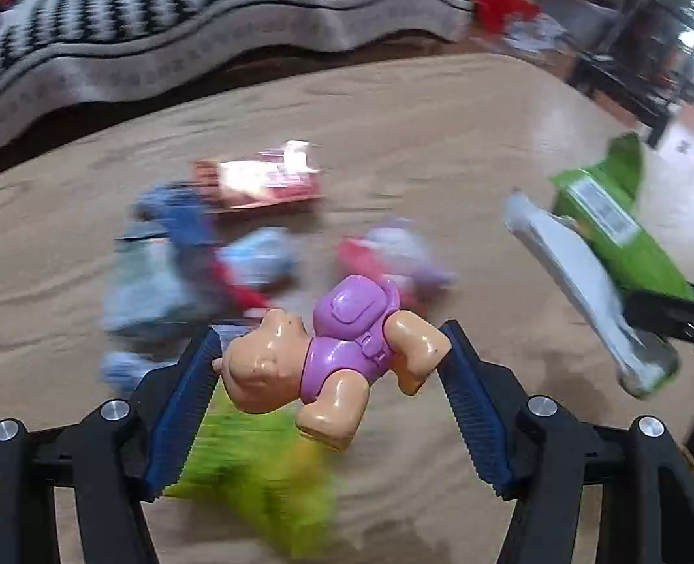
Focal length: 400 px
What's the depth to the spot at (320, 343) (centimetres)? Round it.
The camera is 11 centimetres from the spot at (320, 343).
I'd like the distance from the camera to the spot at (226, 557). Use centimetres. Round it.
17 centimetres, roughly.
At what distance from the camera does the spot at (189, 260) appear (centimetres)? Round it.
I'd estimate 22 centimetres.
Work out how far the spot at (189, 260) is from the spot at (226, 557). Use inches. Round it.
It's about 7 inches.
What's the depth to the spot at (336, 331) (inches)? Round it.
Its depth is about 4 inches.
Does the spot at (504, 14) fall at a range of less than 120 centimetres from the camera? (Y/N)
N
